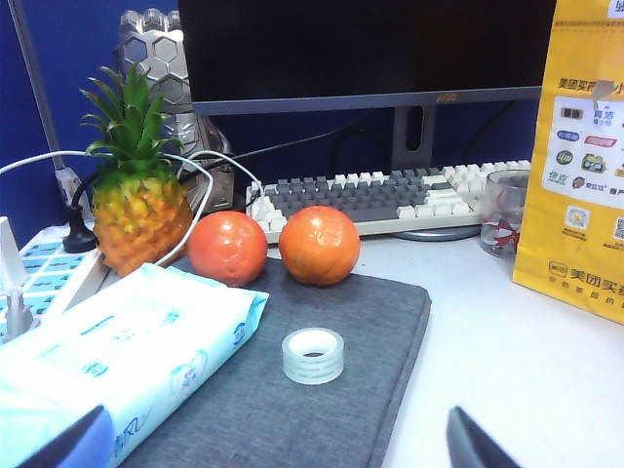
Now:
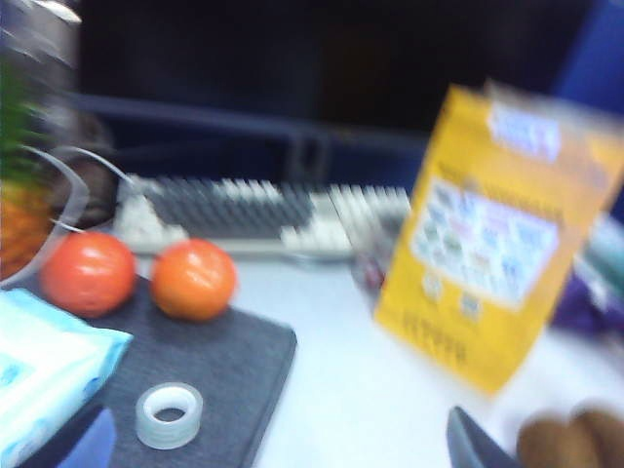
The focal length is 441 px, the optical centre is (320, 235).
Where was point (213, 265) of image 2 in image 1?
[337, 225]
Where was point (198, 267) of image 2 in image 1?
[323, 228]
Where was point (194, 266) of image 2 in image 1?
[319, 227]
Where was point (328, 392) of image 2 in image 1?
[473, 345]
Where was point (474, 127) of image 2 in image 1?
[594, 27]
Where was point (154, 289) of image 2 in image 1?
[284, 252]
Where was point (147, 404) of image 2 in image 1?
[291, 344]
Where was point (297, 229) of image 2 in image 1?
[415, 207]
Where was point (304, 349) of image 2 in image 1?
[440, 310]
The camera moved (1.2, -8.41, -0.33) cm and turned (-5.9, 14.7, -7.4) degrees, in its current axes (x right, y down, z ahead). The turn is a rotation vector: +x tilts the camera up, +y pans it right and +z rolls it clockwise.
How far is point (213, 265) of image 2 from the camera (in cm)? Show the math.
Match in image 1: (337, 225)
Lens distortion: small
Corrected for the turn = (337, 225) rotated by (5.9, -14.7, 7.4) degrees = (226, 173)
Parallax in y = 173 - 265 = -92 px
Pixels from centre = 173 - 235 = -62 px
Depth = (focal length * move down - pixels from centre * move ahead) / parallax = (441 * (-8.41) - (-62) * (-0.33)) / (-92) = (-3708.81 - 20.46) / (-92) = -3729.27 / (-92) = 40.5 cm
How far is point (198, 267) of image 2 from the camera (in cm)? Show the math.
Match in image 1: (323, 228)
Lens distortion: small
Corrected for the turn = (323, 228) rotated by (5.9, -14.7, 7.4) degrees = (211, 174)
Parallax in y = 174 - 267 = -93 px
Pixels from centre = 174 - 235 = -61 px
Depth = (focal length * move down - pixels from centre * move ahead) / parallax = (441 * (-8.41) - (-61) * (-0.33)) / (-93) = (-3708.81 - 20.13) / (-93) = -3728.94 / (-93) = 40.1 cm
